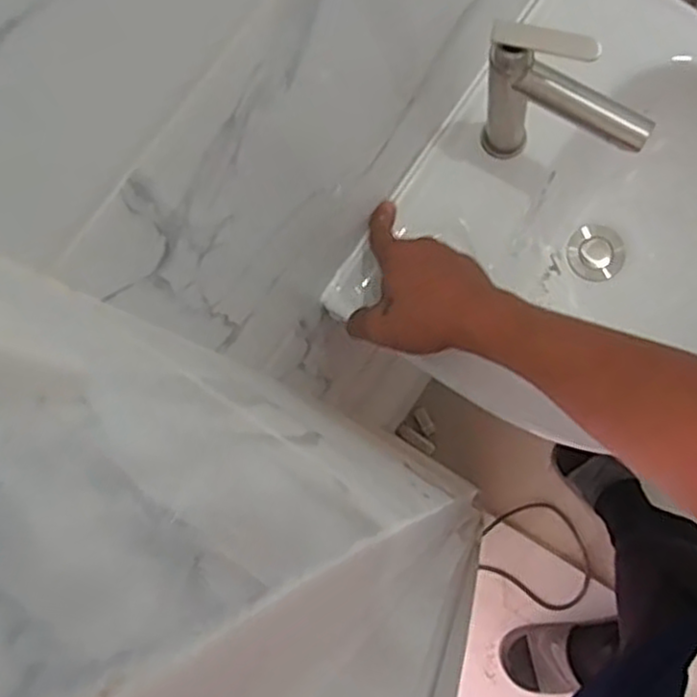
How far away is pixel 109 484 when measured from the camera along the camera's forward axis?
12.6 centimetres

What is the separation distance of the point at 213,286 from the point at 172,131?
12.8 centimetres

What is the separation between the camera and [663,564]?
73.2 cm

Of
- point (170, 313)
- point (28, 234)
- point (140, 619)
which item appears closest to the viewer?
point (140, 619)

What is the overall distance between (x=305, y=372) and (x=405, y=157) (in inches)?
8.40

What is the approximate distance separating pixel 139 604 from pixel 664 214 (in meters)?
0.657

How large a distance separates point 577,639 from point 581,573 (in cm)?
10.6

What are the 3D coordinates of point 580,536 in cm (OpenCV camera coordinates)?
(40.9, 32.4, 129.9)

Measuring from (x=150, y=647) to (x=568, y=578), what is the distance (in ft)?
4.363

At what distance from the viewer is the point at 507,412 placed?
59.7 cm

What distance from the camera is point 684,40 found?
24.09 inches

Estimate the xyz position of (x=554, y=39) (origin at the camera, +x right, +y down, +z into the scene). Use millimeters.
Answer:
(136, -203, 470)

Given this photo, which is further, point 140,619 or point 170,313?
point 170,313

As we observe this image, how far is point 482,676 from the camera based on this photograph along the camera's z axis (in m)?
1.295

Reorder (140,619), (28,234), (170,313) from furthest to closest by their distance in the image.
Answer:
(170,313), (28,234), (140,619)

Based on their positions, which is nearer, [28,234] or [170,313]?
[28,234]

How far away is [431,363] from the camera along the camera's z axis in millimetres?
612

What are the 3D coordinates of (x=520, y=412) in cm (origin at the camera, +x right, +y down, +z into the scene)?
(13.9, 4.9, 59.1)

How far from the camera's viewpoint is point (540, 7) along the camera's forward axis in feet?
2.119

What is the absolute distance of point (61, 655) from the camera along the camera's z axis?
0.073m

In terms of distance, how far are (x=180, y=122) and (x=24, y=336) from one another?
219mm

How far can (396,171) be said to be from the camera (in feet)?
2.098
